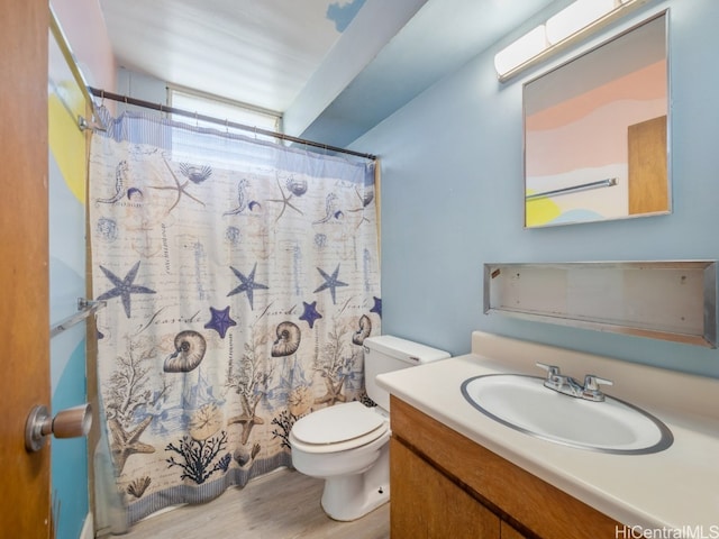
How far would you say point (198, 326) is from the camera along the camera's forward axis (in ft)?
4.92

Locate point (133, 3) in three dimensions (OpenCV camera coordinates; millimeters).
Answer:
(-1145, -1344, 1484)

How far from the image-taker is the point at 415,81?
1.56 meters

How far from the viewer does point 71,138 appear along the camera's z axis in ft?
3.58

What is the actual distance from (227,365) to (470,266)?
1.36 m

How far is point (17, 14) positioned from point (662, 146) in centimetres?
145

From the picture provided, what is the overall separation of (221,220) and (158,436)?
1.10 metres

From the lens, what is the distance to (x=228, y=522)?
138 centimetres

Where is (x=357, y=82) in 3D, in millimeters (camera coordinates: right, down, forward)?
(-9, -989, 1551)

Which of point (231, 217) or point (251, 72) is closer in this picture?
point (231, 217)

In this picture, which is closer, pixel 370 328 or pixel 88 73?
pixel 88 73

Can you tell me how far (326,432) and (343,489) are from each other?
309mm

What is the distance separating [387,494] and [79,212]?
193 centimetres

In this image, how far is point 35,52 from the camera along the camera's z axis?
0.48 m

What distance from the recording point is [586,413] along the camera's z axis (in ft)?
2.86

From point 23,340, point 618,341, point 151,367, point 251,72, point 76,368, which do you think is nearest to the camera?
point 23,340

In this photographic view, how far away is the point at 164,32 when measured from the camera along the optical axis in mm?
1655

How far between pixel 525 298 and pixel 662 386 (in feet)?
1.51

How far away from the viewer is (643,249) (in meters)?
0.90

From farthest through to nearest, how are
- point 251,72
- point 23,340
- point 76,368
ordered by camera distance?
point 251,72
point 76,368
point 23,340

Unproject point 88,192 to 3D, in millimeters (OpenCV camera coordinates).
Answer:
(-1169, -331, 1264)

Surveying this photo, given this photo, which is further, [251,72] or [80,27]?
[251,72]

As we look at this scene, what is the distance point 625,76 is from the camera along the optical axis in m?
0.93
